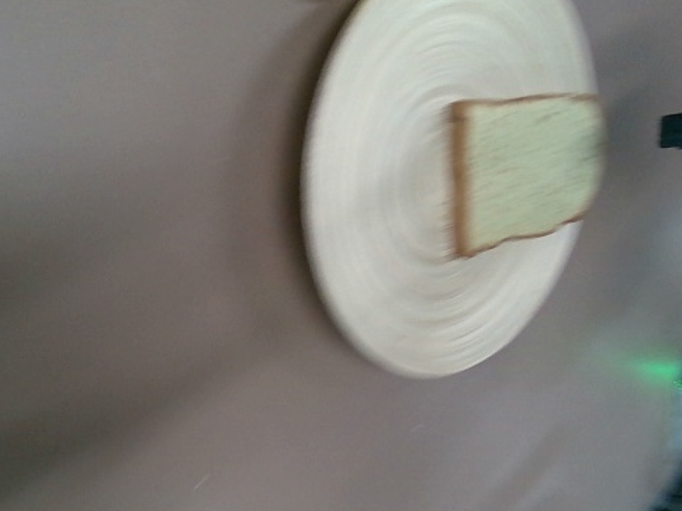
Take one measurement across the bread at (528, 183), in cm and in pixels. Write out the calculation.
Real span ≈ 10.9 cm
Edge pixels: (526, 98), (530, 237)
Apparent span = √((530 − 526)² + (237 − 98)²) = 139 px
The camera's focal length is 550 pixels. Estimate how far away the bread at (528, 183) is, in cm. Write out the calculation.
Distance from the camera = focal length × real span ÷ apparent span = 550 × 10.9 ÷ 139 = 43.1 cm
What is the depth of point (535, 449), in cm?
61.6
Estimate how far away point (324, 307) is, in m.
0.391
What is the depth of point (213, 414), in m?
0.357
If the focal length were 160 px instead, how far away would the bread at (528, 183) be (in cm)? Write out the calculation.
Distance from the camera = focal length × real span ÷ apparent span = 160 × 10.9 ÷ 139 = 12.5 cm
